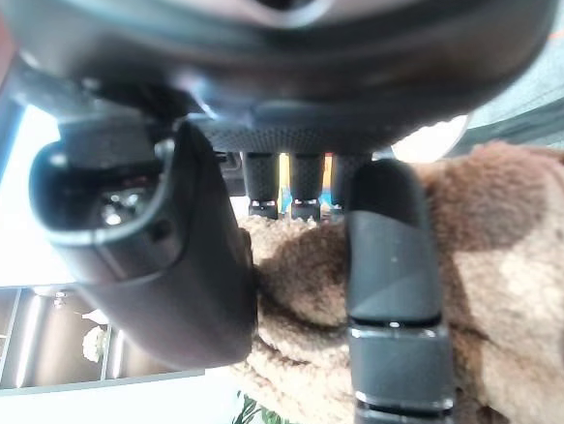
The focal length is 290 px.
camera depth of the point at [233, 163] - 167 millimeters.
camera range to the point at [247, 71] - 48 millimeters.
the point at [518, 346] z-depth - 72 millimeters.
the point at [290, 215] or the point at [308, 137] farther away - The point at [290, 215].
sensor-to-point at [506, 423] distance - 77 millimeters.
